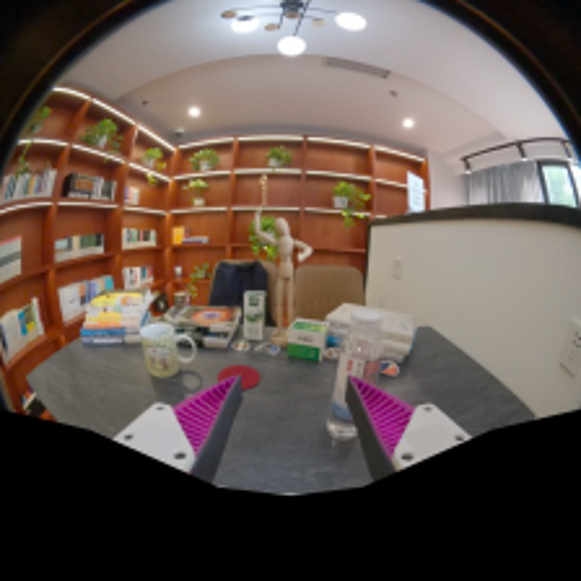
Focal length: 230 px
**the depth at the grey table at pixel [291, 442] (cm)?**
27.1

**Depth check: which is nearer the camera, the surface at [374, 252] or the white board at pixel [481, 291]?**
white board at pixel [481, 291]

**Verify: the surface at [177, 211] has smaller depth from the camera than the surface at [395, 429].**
no

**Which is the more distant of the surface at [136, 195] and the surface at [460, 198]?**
surface at [460, 198]

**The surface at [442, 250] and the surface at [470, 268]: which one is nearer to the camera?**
surface at [470, 268]

